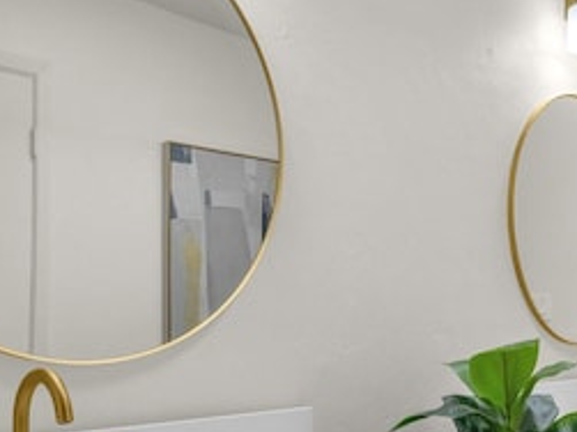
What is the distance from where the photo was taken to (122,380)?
1.46m

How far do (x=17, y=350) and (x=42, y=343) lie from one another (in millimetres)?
41

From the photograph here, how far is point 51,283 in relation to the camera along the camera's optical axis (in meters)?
1.39

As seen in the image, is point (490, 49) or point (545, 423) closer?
point (545, 423)

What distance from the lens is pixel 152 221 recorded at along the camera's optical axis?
151 centimetres

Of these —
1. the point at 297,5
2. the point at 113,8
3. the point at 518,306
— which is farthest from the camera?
the point at 518,306

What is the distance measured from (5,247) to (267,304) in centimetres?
54

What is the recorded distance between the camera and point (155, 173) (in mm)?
1532

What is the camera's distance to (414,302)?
2.00 meters

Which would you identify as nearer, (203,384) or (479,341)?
(203,384)

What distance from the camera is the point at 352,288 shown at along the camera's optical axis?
187cm

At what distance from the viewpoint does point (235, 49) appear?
1695mm

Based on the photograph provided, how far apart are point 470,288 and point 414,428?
41 centimetres

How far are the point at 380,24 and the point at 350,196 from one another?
1.41ft

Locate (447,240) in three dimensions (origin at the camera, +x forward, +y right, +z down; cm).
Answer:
(211, 41, 6)

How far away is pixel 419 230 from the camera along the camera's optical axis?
2046 millimetres

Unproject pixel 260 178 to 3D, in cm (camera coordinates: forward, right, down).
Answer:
(169, -5, -7)

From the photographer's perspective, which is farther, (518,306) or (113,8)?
(518,306)

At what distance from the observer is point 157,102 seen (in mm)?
1559

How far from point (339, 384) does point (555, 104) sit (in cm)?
122

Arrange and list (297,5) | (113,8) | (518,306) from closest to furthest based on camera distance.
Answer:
(113,8), (297,5), (518,306)

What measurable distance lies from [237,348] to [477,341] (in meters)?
0.80

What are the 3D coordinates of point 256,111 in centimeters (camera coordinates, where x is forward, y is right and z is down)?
(171, -6, -20)
